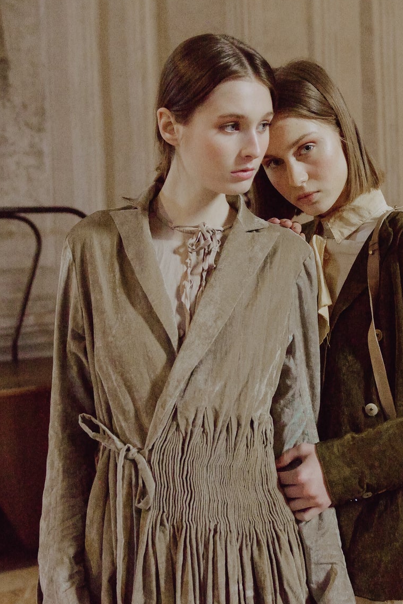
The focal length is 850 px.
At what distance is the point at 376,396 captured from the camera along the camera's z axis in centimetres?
149

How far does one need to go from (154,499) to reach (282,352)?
0.31 metres

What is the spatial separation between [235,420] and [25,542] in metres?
2.77

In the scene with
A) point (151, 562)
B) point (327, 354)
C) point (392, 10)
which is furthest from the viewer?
point (392, 10)

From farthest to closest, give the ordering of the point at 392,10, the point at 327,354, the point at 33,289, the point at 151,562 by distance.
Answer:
the point at 33,289, the point at 392,10, the point at 327,354, the point at 151,562

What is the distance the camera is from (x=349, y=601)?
1.37 m

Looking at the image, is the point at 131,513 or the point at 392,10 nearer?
the point at 131,513

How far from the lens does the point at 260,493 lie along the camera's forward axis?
1.35 meters

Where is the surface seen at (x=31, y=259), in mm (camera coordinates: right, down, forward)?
(-989, -247, 4956)

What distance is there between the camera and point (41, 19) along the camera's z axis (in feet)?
16.1

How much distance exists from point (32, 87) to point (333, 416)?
12.8ft

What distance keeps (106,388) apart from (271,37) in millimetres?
3763

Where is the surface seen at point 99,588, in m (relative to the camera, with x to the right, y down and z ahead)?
(-0.16, 0.46, 1.38)

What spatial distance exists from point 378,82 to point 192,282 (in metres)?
2.94

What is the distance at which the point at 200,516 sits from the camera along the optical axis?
1.31 metres

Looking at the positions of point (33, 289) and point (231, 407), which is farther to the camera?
point (33, 289)

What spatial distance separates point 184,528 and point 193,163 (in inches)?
22.2

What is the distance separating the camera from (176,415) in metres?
1.31

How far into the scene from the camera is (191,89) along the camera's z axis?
131 centimetres

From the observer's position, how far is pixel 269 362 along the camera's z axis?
1.35 m

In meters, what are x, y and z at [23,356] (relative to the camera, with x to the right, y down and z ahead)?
(-1.03, 0.31, 4.96)

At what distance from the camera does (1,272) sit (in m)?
4.86

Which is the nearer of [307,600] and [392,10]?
[307,600]
